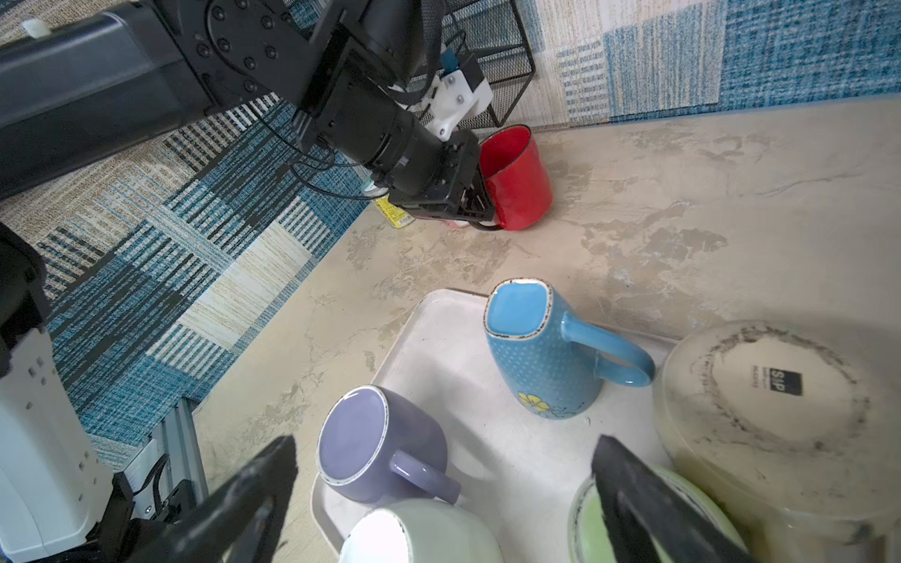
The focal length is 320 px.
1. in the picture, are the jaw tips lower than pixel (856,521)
no
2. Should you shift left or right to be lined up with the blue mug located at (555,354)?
right
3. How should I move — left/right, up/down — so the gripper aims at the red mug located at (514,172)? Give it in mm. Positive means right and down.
(78, -28)
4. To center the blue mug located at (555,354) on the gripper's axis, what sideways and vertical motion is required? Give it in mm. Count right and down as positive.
(78, 55)
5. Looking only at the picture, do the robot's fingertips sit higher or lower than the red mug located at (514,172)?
lower
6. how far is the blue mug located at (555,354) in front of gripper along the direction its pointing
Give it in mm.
109
